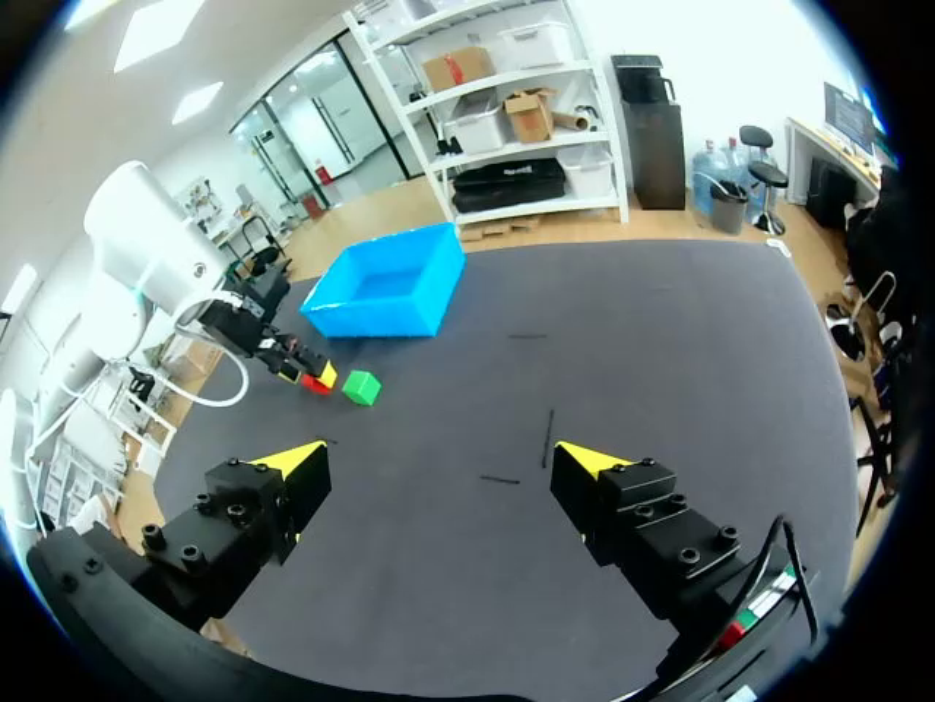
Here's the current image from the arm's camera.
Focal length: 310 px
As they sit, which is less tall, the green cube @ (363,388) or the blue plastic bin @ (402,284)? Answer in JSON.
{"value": "green cube"}
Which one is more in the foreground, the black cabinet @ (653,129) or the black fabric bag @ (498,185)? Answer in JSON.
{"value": "black cabinet"}
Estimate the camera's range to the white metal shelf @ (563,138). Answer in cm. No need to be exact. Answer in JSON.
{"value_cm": 126}
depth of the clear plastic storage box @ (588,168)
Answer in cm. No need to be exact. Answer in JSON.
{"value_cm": 139}
